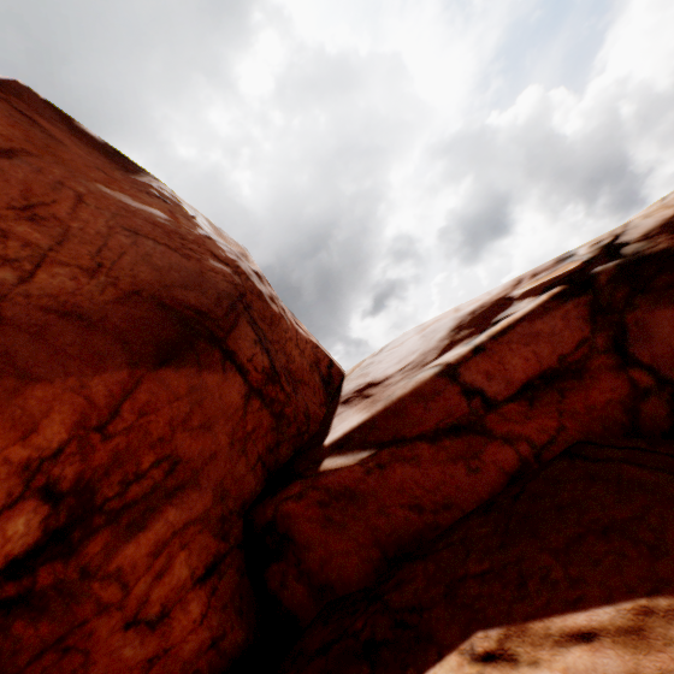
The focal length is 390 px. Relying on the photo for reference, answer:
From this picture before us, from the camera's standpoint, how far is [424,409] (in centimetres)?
674

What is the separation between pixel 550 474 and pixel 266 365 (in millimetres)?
4917

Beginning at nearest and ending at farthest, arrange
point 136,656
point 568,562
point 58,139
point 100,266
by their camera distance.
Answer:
point 568,562 < point 136,656 < point 100,266 < point 58,139

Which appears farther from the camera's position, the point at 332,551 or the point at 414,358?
the point at 414,358

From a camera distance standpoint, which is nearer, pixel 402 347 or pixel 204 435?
pixel 204 435

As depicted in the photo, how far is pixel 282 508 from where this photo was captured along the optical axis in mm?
5696

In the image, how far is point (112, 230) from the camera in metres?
6.25

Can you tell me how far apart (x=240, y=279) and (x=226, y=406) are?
8.75 feet

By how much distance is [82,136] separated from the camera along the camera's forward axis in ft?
27.2

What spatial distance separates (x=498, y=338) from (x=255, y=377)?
4.46 m

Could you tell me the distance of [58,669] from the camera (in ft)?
13.6

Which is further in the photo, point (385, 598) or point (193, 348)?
point (193, 348)

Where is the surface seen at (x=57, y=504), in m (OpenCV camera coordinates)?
(-3.08, 1.85, 4.06)

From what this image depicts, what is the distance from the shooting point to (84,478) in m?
4.25

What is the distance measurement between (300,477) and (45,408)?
3715 millimetres

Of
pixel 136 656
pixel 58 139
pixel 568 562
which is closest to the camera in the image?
pixel 568 562

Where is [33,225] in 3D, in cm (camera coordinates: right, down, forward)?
(-446, -162, 555)

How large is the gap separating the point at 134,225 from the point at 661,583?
8.27 meters

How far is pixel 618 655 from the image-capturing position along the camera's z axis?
10.5 feet

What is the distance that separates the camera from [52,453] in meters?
4.11

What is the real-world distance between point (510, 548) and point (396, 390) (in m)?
3.30

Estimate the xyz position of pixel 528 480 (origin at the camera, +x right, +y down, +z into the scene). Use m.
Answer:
(2.66, 2.01, 5.38)

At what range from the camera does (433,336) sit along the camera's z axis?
9171mm
